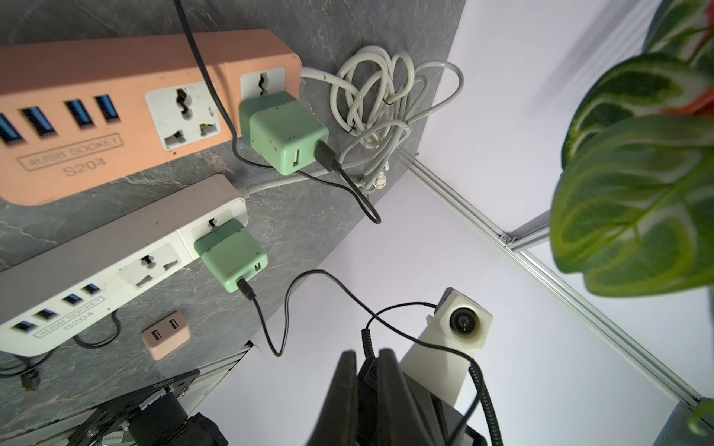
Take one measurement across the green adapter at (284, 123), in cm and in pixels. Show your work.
Physical size ≈ 4.3 cm
Edge pixels: (258, 152), (302, 105)
Size in the image = √((302 - 258)² + (152 - 105)²) = 64 px
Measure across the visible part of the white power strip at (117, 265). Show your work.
Physical size ≈ 5.6 cm
Edge pixels: (100, 227), (133, 298)
Size in the image = √((133 - 100)² + (298 - 227)²) = 78 px
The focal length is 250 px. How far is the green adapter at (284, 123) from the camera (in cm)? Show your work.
Depth = focal length · physical size / size in the image = 250 · 4.3 / 64 = 16.8 cm
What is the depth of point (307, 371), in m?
0.698
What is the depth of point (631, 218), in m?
0.082
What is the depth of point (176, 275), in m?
0.269
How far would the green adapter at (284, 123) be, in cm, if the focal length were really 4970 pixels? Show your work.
Depth = focal length · physical size / size in the image = 4970 · 4.3 / 64 = 333.9 cm
